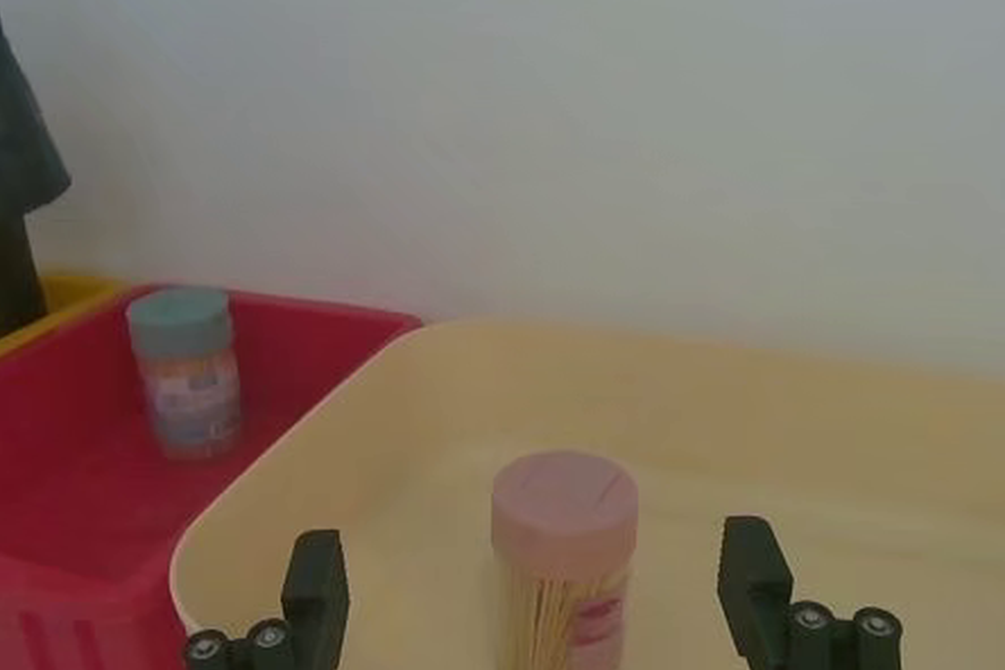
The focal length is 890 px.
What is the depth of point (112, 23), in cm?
46.0
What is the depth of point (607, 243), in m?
0.432
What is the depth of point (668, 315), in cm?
43.8
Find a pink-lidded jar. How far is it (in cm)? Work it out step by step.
Pixel: (567, 508)
Edges: (501, 580), (628, 580)
Size in pixels = 628 - 501 = 127 px
Actual size ≈ 4.2 cm
Depth = focal length × actual size / size in pixels = 890 × 4.2 / 127 = 29.4 cm
